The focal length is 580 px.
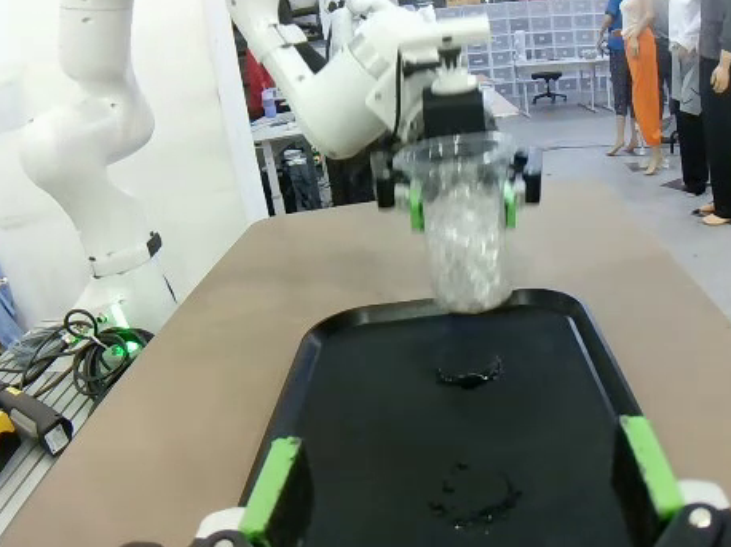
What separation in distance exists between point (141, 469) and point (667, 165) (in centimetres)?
453.3

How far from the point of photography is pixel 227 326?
2.031 ft

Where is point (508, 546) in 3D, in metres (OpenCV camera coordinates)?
(0.074, 0.145, 0.279)

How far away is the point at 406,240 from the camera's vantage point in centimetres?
76.1

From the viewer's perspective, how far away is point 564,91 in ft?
17.819

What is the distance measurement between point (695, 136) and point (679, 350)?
137.01 inches

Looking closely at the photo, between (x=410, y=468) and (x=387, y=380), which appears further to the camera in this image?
(x=387, y=380)

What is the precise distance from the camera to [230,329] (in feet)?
1.988

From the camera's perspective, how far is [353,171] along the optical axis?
312.4 centimetres

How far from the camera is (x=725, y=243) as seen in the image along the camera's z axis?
8.689 ft

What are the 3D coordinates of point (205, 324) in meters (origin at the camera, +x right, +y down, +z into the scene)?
(-0.179, 0.057, 0.633)

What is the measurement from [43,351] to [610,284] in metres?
0.851

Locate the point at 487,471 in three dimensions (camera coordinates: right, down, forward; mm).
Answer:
(73, 122, 337)

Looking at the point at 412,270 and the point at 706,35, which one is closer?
the point at 412,270

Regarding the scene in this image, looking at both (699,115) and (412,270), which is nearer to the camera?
(412,270)

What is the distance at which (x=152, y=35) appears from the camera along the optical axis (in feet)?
5.550

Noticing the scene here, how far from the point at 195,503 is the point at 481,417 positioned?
0.203 metres

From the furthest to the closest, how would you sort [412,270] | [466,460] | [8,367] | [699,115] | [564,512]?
[699,115] → [8,367] → [412,270] → [466,460] → [564,512]

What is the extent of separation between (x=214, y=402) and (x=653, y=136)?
13.531 feet

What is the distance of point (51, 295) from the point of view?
2205 mm

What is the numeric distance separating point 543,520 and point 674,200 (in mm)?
3620

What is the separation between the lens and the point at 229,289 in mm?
721

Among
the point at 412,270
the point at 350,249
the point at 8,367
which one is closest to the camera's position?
the point at 412,270
